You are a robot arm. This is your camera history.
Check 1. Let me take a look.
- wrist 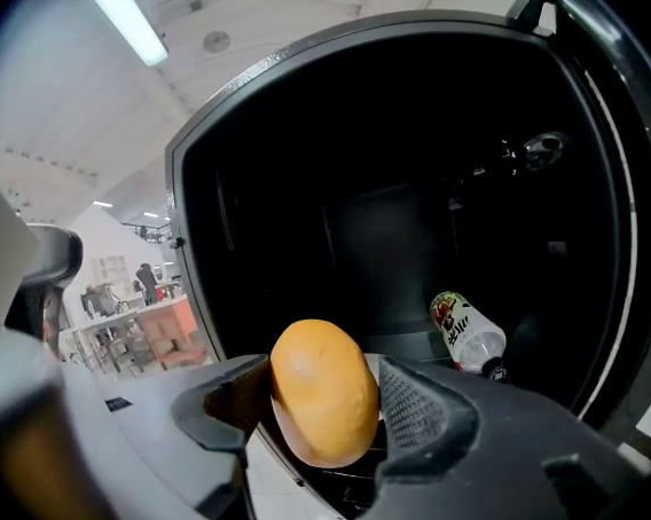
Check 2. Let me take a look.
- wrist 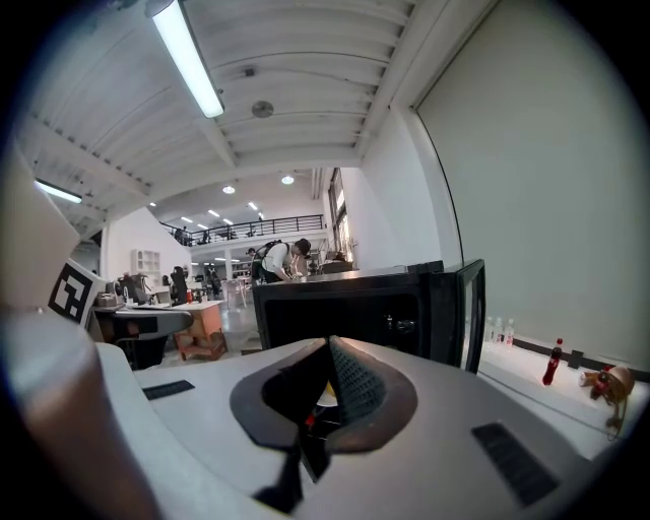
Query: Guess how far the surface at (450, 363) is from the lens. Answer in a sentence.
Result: Seen from the camera, the surface at (450, 363) lies at a depth of 16.1 cm.
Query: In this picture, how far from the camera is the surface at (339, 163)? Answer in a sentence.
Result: From the lens, the surface at (339, 163) is about 228.0 cm away.
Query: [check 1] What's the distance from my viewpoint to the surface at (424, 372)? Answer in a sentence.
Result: The surface at (424, 372) has a depth from the camera of 7.1 cm.
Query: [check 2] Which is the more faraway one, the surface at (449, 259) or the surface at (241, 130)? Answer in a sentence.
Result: Of the two, the surface at (449, 259) and the surface at (241, 130), the farther is the surface at (241, 130).
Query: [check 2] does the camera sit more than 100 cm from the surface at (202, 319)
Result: Yep
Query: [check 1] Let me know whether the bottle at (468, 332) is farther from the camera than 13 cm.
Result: Yep
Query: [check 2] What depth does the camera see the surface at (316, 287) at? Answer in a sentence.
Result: Relative to the camera, the surface at (316, 287) sits at a depth of 29.5 cm.
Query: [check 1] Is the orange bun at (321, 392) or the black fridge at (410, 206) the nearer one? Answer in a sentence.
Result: When the orange bun at (321, 392) and the black fridge at (410, 206) are compared by distance to the camera, the closer is the orange bun.
